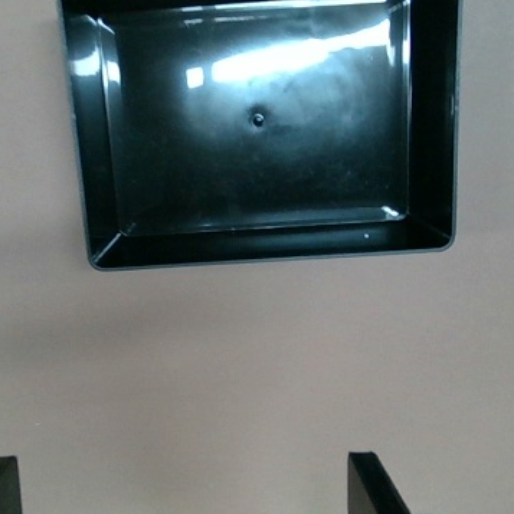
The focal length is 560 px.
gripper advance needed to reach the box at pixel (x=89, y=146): 14.3 inches
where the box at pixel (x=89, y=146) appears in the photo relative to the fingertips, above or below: above
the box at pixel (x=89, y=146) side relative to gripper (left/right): left
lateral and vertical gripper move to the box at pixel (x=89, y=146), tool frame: left by 4.2 inches, up by 4.9 inches
